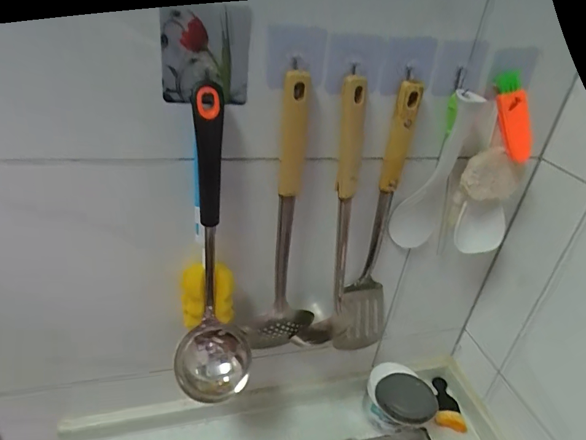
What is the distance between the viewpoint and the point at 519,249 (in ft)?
1.91

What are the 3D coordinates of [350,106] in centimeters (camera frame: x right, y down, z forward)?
(5.5, -10.8, 40.7)

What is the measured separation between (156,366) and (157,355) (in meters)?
0.02

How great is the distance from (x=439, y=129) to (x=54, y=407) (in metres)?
0.58

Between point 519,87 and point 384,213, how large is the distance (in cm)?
19.5

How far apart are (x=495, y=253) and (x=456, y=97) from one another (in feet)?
0.91

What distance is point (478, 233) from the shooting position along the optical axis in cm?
51.9

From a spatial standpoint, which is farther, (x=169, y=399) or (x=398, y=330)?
(x=398, y=330)

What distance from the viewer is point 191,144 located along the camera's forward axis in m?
0.41

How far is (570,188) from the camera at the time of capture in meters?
0.50

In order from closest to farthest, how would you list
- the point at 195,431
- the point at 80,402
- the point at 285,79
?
the point at 285,79 < the point at 80,402 < the point at 195,431

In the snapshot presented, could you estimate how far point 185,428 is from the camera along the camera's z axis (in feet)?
2.00

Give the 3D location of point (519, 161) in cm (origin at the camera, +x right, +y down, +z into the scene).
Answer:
(25.5, -6.6, 47.9)

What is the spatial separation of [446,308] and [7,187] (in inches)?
23.16

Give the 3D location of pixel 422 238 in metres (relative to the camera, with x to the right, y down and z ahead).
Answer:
(0.168, 0.024, 0.554)

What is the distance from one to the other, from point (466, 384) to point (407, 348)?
0.12m

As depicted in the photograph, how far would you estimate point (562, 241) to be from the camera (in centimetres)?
51.6

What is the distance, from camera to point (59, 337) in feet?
1.67

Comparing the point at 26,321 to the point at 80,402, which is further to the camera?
the point at 80,402

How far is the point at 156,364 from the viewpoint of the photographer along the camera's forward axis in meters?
0.56

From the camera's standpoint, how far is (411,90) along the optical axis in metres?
0.42

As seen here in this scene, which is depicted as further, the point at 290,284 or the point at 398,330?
the point at 398,330

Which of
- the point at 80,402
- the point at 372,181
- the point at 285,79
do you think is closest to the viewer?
the point at 285,79
